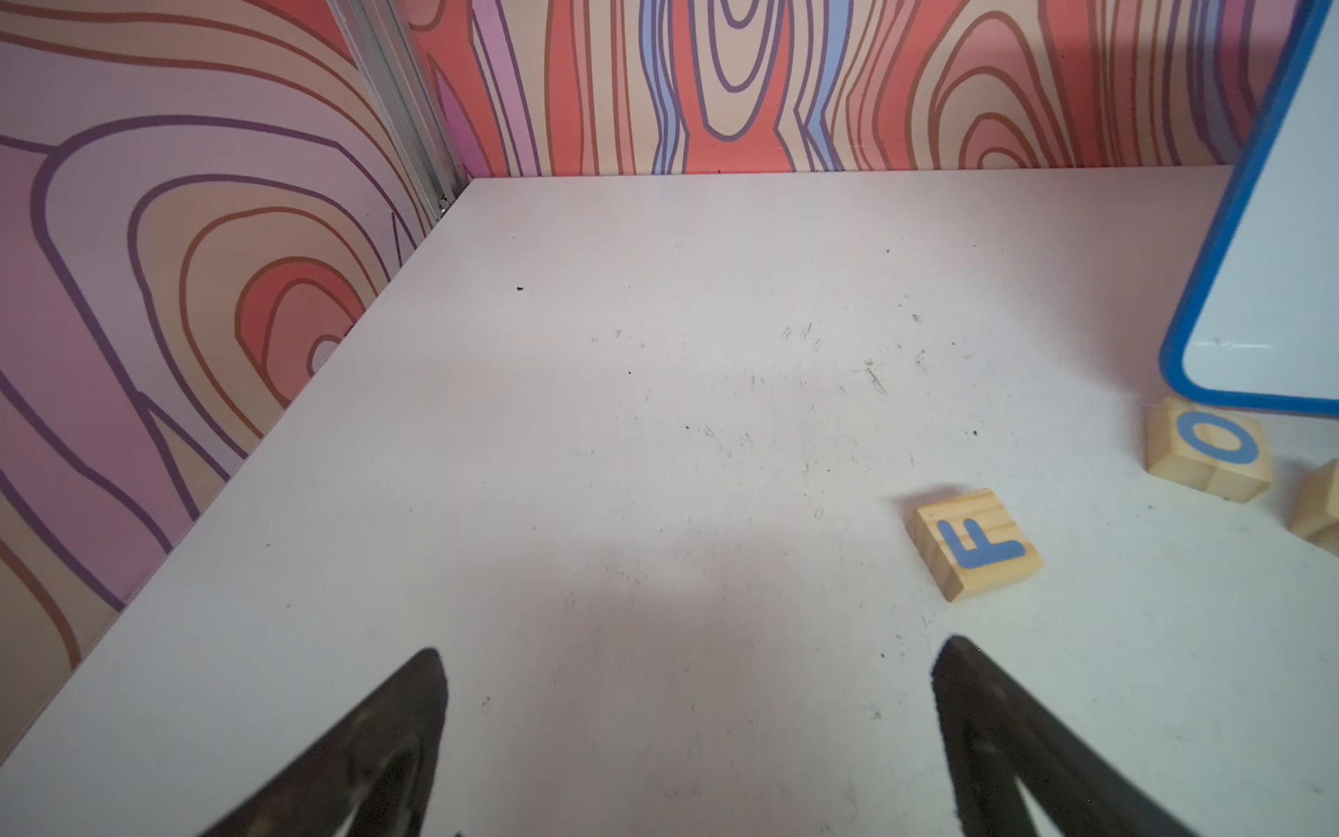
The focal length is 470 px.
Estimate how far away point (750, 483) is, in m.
0.199
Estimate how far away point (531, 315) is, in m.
0.281
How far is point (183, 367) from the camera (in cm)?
25.5
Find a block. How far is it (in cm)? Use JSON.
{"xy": [973, 547], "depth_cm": 15.9}
